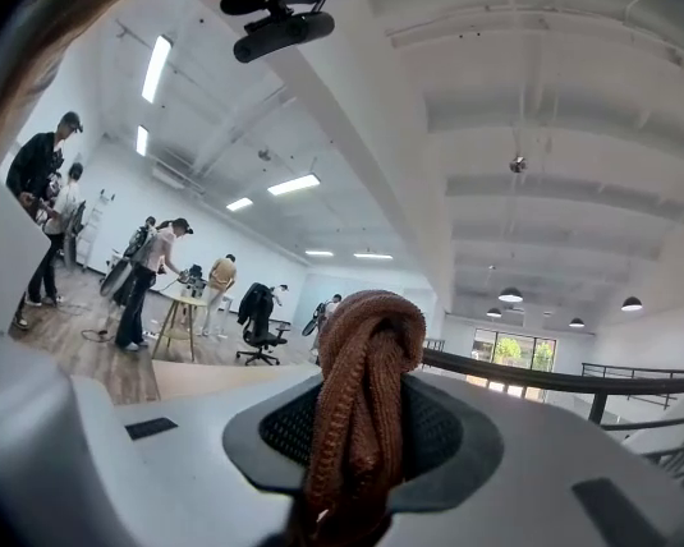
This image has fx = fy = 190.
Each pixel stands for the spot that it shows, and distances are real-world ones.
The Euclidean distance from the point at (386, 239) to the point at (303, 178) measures 4.10 m.
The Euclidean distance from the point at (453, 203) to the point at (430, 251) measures 1.49 m.
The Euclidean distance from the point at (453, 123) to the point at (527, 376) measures 3.09 m.
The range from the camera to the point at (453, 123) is 2.07 m.
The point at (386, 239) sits 6.62 m from the camera.
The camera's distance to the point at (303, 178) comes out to 3.24 m.
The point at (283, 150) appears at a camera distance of 3.79 m.
